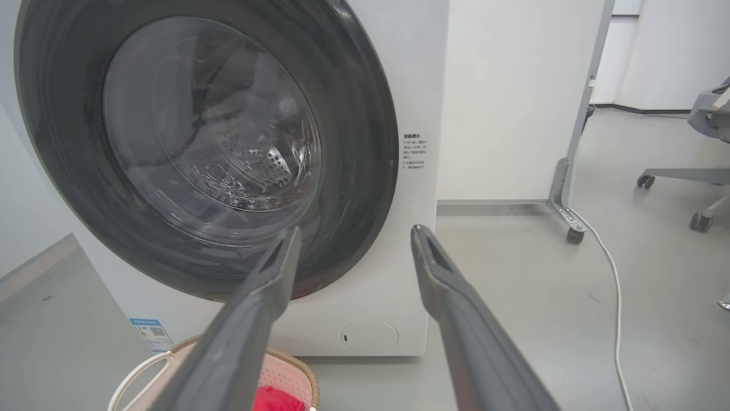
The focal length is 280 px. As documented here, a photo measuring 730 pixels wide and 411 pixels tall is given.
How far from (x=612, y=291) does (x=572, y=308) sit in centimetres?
13.6

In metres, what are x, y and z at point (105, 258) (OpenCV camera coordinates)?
(-0.459, 0.056, 0.478)

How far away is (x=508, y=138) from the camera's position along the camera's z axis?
919 millimetres

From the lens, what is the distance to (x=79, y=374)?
2.001 feet

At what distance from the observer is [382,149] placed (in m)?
0.35

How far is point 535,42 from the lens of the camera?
2.525 ft

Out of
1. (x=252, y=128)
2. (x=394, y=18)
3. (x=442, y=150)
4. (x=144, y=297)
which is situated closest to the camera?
(x=394, y=18)

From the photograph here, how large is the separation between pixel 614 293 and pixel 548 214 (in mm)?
455

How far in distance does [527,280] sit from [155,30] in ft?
3.02

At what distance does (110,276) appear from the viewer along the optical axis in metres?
0.50

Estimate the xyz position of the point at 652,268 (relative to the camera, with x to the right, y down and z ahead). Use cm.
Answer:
(82.1, 11.7, 76.4)

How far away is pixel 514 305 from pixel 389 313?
377 millimetres

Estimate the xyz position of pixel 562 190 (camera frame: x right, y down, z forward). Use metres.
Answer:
(0.714, -0.134, 0.997)

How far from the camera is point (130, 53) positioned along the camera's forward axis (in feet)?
1.07

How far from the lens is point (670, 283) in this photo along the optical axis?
701mm

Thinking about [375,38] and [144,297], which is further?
[144,297]

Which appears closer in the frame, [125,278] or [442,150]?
[125,278]

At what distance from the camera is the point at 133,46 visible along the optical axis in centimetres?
32.0

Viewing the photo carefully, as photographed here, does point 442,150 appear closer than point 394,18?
No

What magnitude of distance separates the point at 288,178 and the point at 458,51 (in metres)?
0.68

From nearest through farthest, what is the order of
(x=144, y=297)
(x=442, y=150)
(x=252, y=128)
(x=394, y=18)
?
(x=394, y=18)
(x=252, y=128)
(x=144, y=297)
(x=442, y=150)

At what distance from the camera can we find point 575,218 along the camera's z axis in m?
0.93

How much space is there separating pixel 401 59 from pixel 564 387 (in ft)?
2.06
